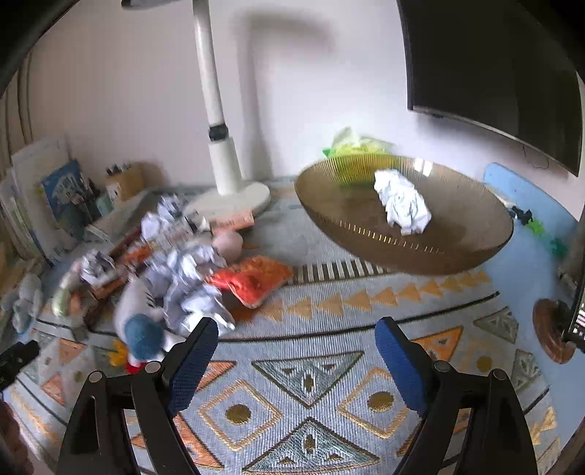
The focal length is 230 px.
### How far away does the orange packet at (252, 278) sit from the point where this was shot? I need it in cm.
17.3

